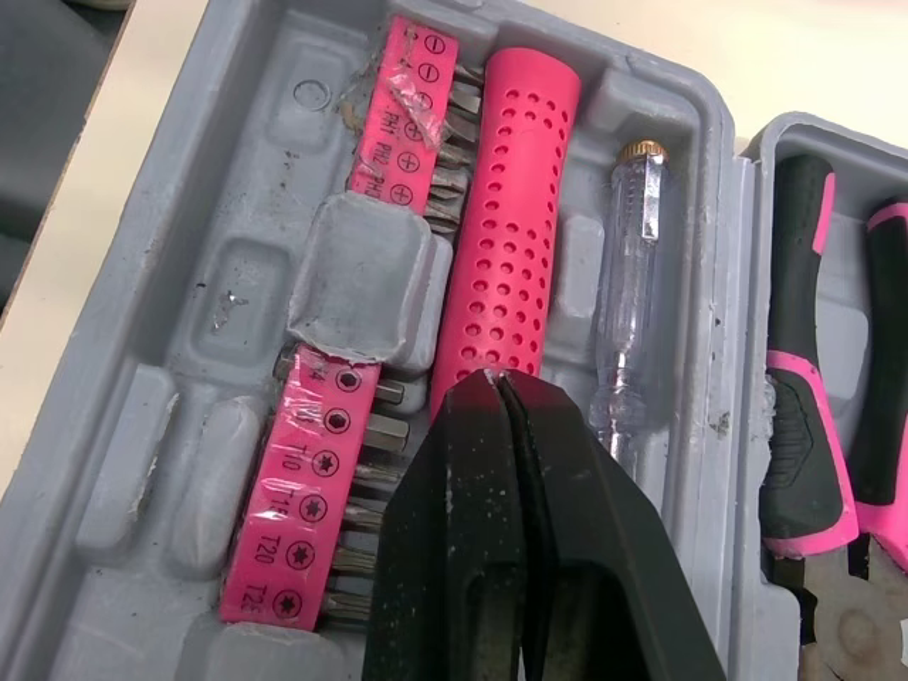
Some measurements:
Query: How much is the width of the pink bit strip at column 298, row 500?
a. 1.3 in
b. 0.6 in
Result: b. 0.6 in
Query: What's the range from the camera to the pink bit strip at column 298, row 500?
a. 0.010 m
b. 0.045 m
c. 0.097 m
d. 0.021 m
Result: c. 0.097 m
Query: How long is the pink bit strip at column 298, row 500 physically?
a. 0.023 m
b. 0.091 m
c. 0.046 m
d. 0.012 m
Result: c. 0.046 m
